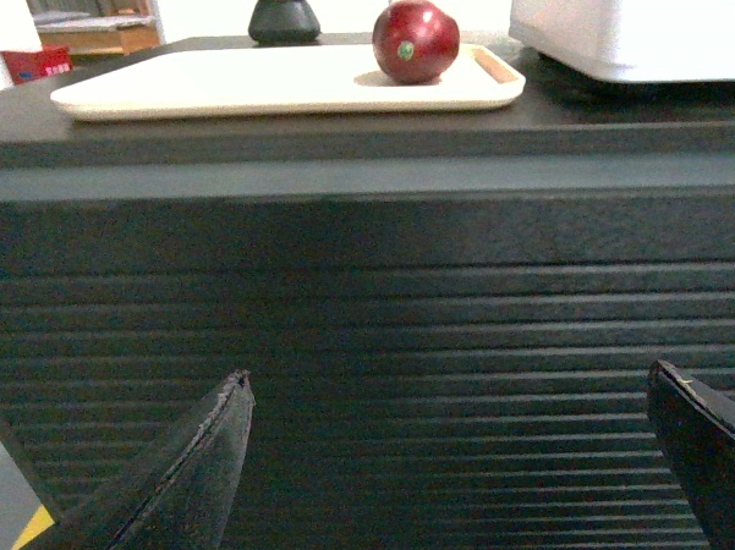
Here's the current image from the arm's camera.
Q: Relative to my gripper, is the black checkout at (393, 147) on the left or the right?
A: left
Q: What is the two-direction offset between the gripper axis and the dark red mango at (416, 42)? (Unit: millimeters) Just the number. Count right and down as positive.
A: 3, -31
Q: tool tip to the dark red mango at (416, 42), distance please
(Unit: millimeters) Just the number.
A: 296
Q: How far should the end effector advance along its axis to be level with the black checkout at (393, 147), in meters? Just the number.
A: 0.201
